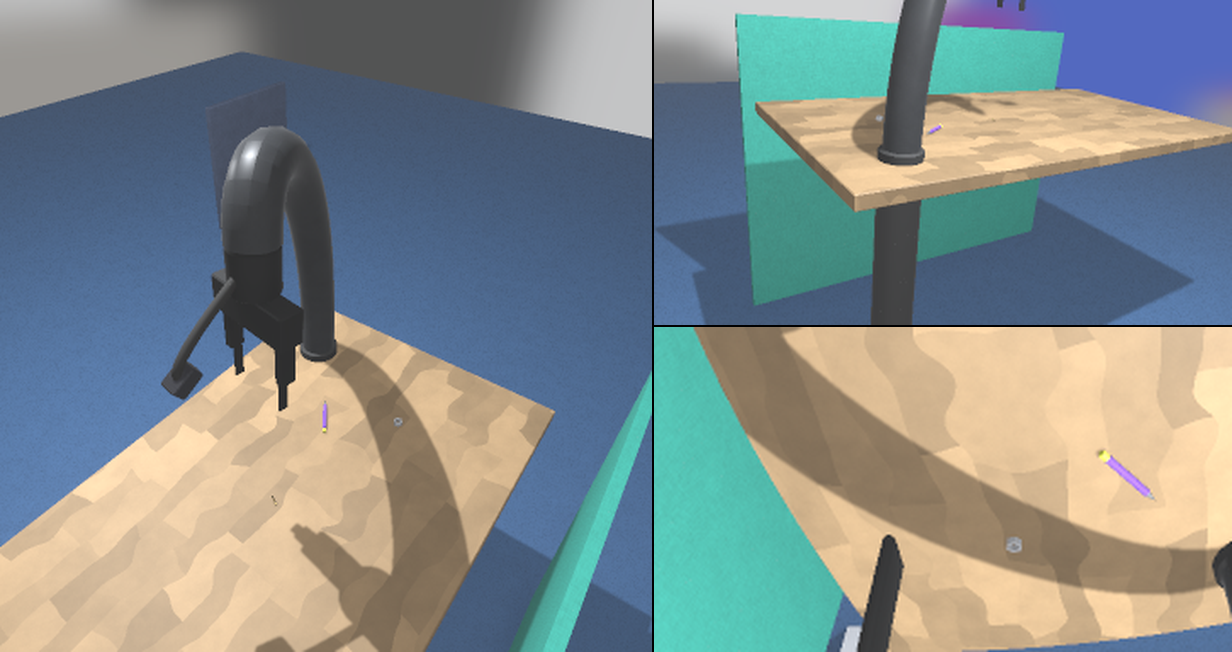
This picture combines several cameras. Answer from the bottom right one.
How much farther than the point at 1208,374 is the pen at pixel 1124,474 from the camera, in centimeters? 7.8
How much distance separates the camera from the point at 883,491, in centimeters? 54.2
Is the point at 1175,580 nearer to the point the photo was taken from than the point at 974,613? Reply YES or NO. YES
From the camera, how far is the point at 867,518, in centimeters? 57.5
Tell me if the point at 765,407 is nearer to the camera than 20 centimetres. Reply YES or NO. NO
